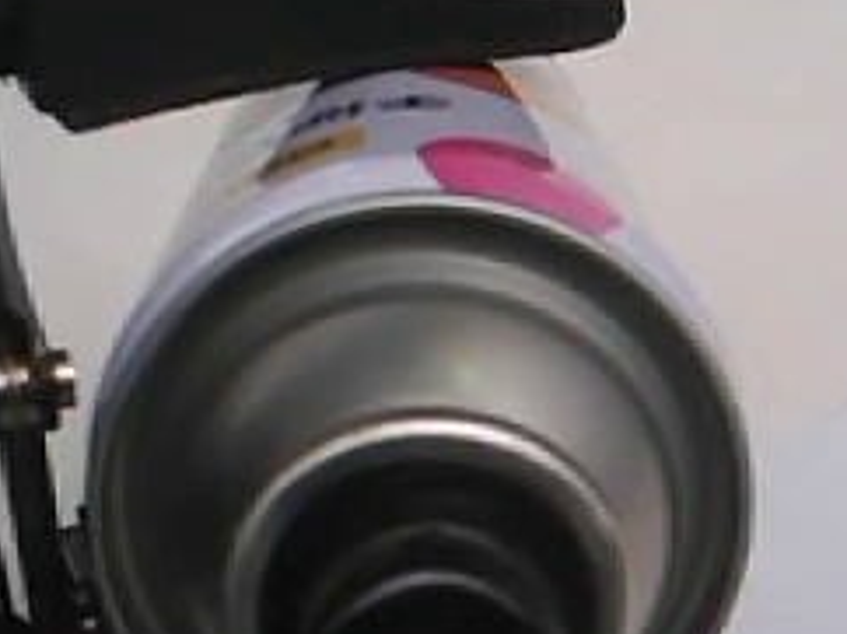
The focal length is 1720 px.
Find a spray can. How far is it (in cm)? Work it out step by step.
Location: (411, 278)
Endpoints: (89, 486), (716, 357)
Size in pixels = sqrt((716 - 89)**2 + (486 - 357)**2) = 640 px
Actual size ~ 5.5 cm
Depth = focal length * actual size / size in pixels = 1720 * 5.5 / 640 = 14.8 cm
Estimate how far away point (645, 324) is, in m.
0.148
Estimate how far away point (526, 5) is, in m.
0.200
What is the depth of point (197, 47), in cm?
18.8
